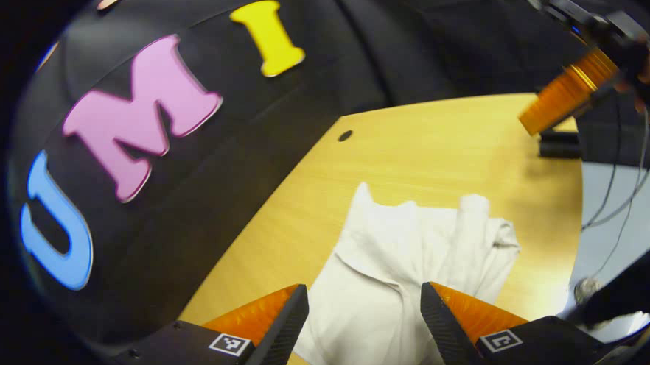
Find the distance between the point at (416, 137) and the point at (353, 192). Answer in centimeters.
22.7 cm
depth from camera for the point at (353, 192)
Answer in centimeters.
52.8 cm
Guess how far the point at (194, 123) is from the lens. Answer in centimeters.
50.7 cm
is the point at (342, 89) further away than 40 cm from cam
yes
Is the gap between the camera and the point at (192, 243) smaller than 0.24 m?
no
